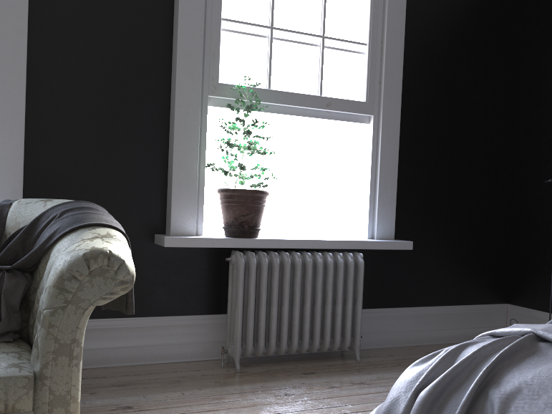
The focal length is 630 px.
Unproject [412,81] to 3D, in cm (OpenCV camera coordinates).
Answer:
(115, -106, 532)

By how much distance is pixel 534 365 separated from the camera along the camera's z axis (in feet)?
7.27

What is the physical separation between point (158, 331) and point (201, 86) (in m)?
1.76

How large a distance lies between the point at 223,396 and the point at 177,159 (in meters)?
1.63

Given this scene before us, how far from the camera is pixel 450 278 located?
554 centimetres

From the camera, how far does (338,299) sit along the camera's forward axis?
184 inches

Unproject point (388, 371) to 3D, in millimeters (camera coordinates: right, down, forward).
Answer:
(805, 1178, 4481)

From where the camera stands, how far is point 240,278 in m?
4.35

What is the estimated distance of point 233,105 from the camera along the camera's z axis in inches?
183

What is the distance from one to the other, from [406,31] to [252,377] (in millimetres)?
3073

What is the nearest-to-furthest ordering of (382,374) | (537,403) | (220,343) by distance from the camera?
1. (537,403)
2. (382,374)
3. (220,343)

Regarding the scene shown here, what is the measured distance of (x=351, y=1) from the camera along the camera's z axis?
16.3 ft

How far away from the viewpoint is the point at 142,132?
446 centimetres

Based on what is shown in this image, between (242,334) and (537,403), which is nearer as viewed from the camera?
(537,403)

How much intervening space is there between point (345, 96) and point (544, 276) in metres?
2.37

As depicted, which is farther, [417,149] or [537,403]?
[417,149]

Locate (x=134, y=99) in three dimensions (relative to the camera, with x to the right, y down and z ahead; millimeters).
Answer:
(-964, -736, 4431)

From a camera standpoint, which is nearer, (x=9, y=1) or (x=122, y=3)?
(x=9, y=1)

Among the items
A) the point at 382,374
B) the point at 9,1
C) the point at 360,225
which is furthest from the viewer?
the point at 360,225

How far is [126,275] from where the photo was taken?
2.75m

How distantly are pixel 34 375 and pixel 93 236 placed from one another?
0.65m

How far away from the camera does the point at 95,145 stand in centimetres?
434

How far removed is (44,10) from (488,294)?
428cm
